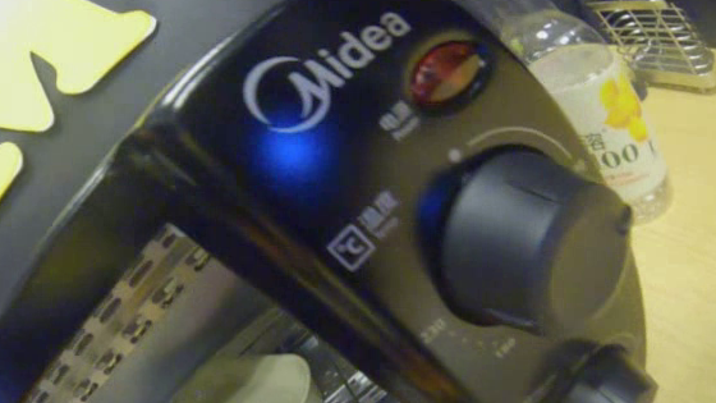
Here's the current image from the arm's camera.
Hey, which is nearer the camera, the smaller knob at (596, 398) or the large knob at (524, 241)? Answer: The large knob
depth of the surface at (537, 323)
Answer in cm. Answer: 6.1 cm
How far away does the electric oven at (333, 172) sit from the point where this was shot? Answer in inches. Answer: 2.4 in
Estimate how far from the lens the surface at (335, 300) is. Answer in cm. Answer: 6.6 cm
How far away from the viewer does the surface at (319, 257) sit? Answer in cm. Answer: 6.2 cm
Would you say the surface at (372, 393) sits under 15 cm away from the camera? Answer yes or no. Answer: No
